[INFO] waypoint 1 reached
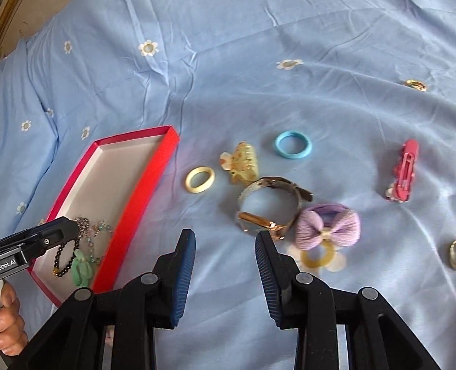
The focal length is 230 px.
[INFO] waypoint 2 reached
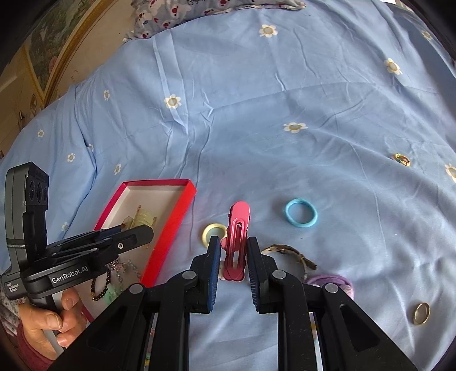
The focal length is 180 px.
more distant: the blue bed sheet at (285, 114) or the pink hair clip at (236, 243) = the blue bed sheet
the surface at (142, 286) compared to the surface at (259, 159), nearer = the surface at (142, 286)
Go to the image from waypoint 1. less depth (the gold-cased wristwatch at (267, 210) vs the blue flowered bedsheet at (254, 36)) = the gold-cased wristwatch
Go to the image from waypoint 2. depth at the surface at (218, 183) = 29.4 cm
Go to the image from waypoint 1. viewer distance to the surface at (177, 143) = 33.7 cm
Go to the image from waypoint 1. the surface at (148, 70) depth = 45.9 cm
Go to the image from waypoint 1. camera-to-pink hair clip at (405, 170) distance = 14.6 cm
